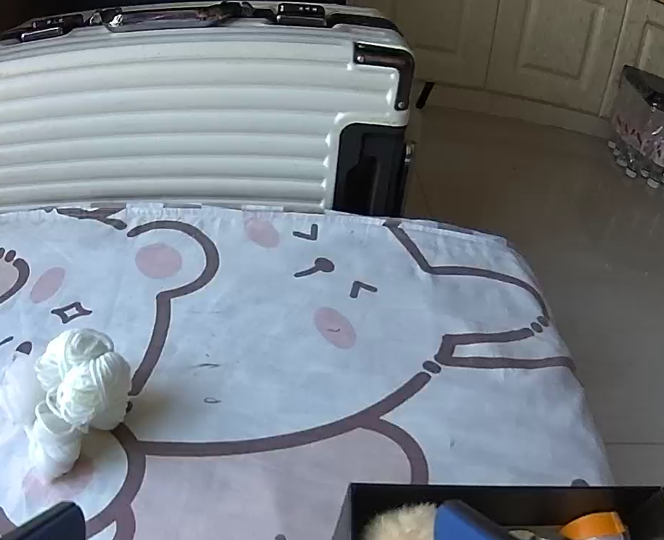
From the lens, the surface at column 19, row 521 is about 11 in away.
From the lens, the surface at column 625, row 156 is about 49 in away.
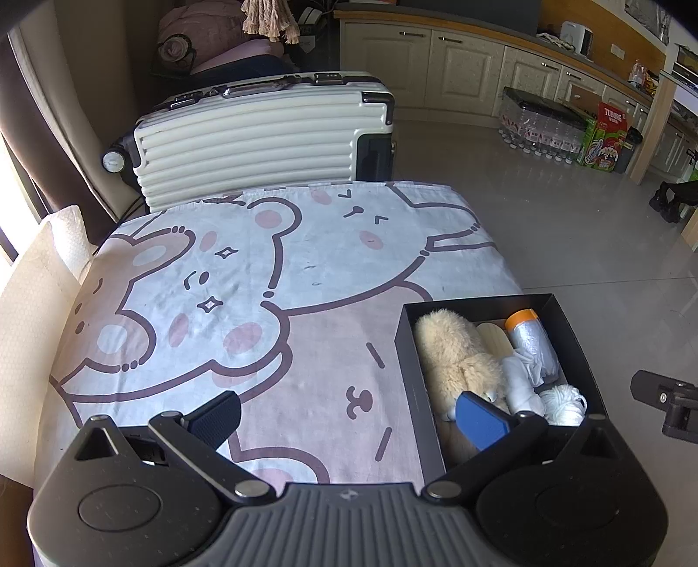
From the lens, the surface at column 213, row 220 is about 20 in away.
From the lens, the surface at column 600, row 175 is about 45 in away.
